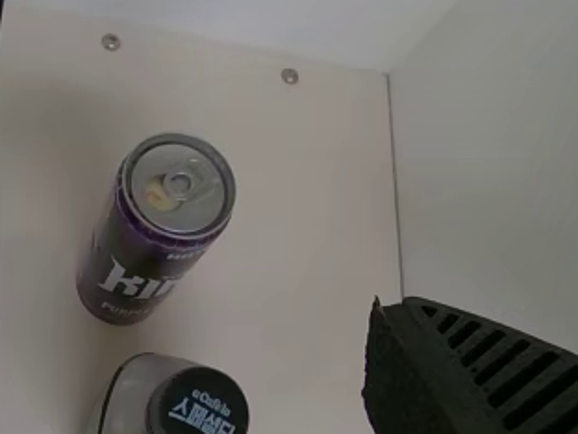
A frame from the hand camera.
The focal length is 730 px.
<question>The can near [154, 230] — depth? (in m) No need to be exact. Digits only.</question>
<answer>0.33</answer>
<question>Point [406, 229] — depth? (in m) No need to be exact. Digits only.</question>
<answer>0.56</answer>
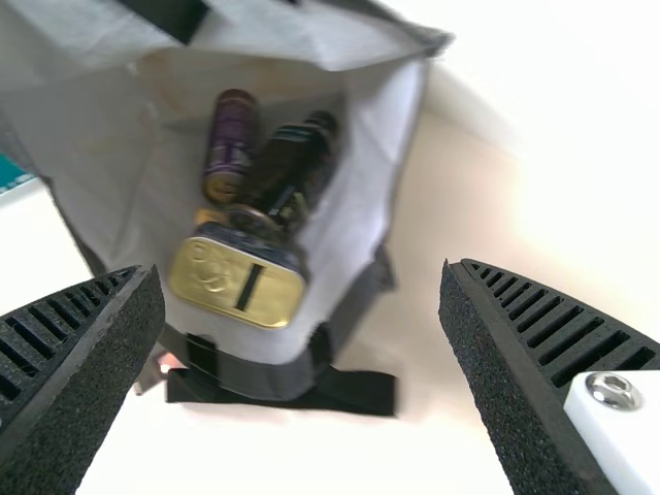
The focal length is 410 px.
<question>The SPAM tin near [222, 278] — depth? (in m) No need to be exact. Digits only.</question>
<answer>0.31</answer>
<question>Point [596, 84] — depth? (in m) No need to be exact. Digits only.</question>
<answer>0.33</answer>
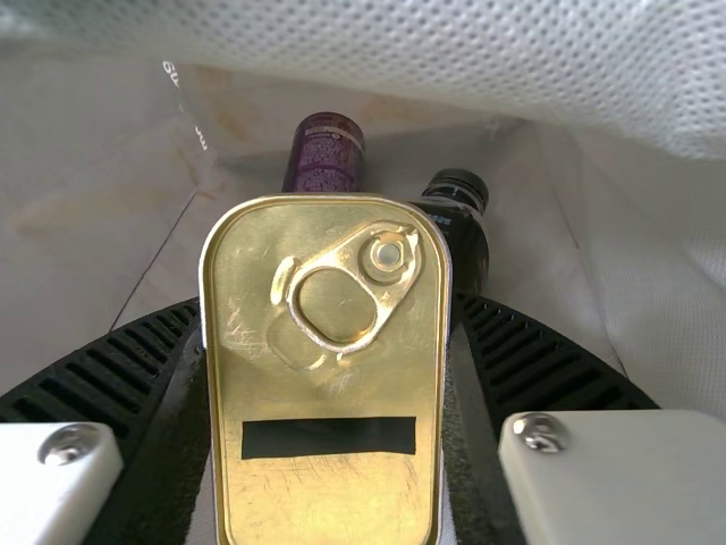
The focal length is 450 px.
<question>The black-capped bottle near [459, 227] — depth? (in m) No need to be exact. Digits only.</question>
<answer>0.23</answer>
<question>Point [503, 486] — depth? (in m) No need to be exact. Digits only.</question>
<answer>0.06</answer>
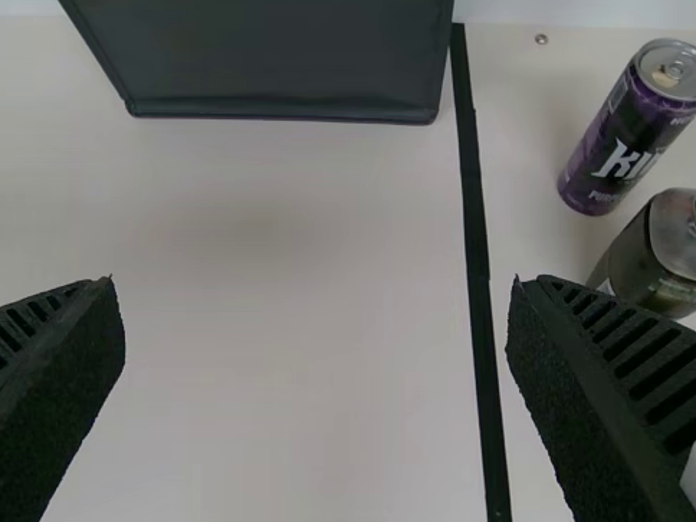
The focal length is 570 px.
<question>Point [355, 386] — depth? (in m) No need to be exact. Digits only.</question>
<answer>0.43</answer>
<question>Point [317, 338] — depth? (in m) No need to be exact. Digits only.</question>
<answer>0.45</answer>
